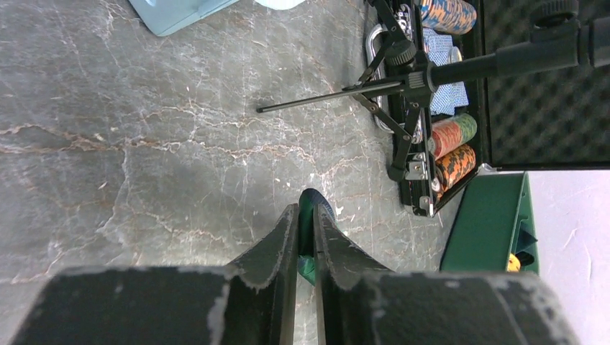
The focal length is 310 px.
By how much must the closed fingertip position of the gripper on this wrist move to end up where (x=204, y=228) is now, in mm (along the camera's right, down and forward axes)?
(-58, 13, 28)

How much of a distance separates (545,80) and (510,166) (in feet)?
0.408

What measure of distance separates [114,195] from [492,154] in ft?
1.627

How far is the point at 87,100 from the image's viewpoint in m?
0.135

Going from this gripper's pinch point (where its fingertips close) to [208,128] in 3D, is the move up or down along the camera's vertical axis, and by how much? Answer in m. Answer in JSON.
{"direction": "up", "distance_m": 0.044}

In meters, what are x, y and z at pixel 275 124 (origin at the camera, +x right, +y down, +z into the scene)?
(-0.024, -0.034, 0.216)

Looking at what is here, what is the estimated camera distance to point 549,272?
66.2 centimetres

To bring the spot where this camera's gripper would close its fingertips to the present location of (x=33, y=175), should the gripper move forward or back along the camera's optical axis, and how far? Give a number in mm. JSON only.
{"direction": "back", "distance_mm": 27}

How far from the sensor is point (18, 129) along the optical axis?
11.9 centimetres

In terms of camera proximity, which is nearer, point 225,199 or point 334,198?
point 225,199

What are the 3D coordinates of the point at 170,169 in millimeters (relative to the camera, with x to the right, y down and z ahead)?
(-73, -2, 162)

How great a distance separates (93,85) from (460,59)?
1.366 feet

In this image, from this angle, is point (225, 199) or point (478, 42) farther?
point (478, 42)

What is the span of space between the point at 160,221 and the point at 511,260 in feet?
1.641

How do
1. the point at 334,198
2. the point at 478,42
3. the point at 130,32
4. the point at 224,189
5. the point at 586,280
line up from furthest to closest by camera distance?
the point at 586,280 → the point at 478,42 → the point at 334,198 → the point at 224,189 → the point at 130,32

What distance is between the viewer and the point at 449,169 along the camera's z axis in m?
0.358

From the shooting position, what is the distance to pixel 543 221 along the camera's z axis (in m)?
0.690

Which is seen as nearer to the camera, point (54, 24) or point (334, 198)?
point (54, 24)

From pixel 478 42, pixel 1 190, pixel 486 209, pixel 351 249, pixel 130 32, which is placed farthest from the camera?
pixel 486 209

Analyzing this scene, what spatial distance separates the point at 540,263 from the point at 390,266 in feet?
1.792

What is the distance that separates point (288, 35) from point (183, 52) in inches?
3.34

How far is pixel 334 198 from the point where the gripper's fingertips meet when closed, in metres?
0.118

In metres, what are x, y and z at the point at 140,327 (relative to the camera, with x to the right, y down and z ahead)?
(-0.017, 0.015, 0.030)

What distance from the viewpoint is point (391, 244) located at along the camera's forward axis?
0.340 m

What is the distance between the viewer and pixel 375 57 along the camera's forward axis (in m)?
0.269

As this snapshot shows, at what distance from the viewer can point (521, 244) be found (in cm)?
52.9

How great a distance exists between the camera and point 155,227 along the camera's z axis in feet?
0.516
